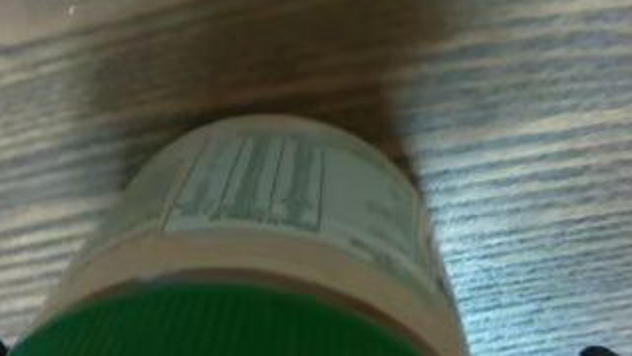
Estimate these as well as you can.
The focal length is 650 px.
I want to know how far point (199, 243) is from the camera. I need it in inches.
3.1
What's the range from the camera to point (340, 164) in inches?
4.3
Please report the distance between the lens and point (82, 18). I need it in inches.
4.7
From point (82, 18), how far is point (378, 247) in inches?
2.9
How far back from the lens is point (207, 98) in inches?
5.0
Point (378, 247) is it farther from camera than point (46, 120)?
no
